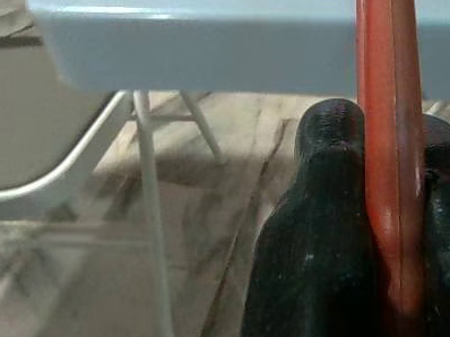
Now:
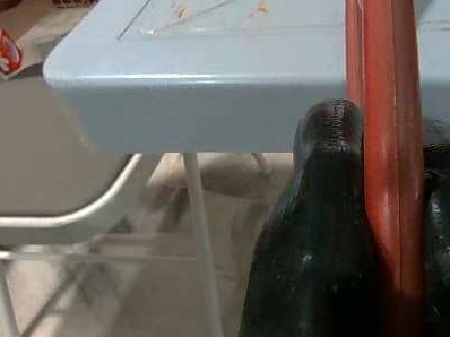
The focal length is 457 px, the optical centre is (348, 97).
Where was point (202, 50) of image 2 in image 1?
out of view
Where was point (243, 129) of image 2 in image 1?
[226, 67]
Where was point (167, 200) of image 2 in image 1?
[115, 189]
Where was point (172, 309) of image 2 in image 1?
[117, 298]
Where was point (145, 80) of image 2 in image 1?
[133, 14]
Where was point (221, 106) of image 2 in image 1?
[206, 43]
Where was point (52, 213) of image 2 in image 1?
out of view
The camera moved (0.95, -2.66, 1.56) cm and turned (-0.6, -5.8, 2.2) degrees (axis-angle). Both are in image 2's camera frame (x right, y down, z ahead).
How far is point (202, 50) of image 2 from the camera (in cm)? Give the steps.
Match in image 1: out of view, so can't triangulate
Depth ≈ 18.7 cm
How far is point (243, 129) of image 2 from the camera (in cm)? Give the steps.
Match in image 1: (226, 67)
Lens distortion: small
Corrected for the turn = (226, 67) rotated by (0.6, 5.8, -2.2) degrees = (273, 67)
Parallax in y = 67 − 129 = -62 px
Pixels from centre = 67 − 97 = -30 px
Depth = (focal length × move down − pixels from centre × move ahead) / parallax = (457 × (-2.66) − (-30) × 1.56) / (-62) = (-1215.62 − (-46.8)) / (-62) = -1168.82 / (-62) = 18.9 cm
